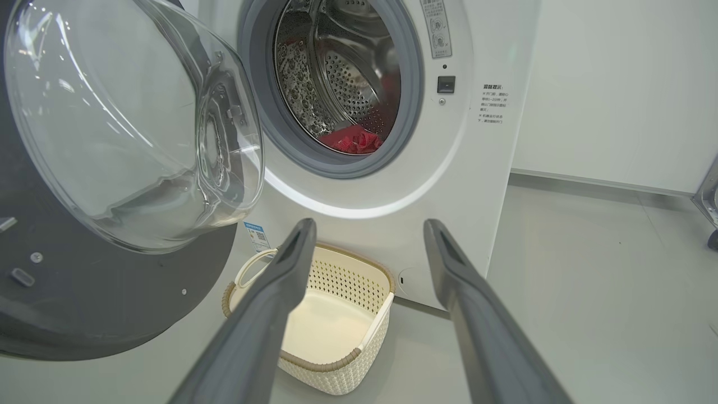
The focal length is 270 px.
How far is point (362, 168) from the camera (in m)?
0.45
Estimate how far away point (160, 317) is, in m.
0.27
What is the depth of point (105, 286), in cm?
21.8
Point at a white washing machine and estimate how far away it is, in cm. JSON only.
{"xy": [407, 68], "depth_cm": 34.0}
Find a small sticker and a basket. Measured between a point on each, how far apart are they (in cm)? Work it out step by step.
Small sticker: at (495, 94), depth ≈ 30.8 cm
Basket: at (337, 321), depth ≈ 57.1 cm
Difference in the image plane ≈ 40.4 cm
Depth difference = 57.1 - 30.8 = 26.3 cm
Straight-line distance = √(difference in the image plane² + depth difference²) = √(40.4² + 26.3²) = 48.2 cm
